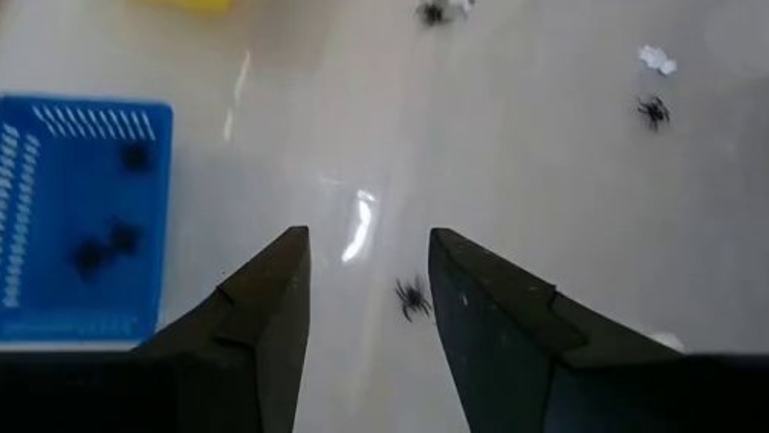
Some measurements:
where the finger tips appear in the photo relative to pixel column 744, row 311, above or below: above
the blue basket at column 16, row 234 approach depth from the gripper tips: 0.201 metres
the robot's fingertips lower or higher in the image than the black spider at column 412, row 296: higher
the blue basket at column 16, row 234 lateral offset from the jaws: left 0.224 metres
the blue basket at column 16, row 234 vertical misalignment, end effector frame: down 0.106 metres
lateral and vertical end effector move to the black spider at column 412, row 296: right 0.056 metres, then down 0.176 metres
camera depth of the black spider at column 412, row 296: 0.388 metres
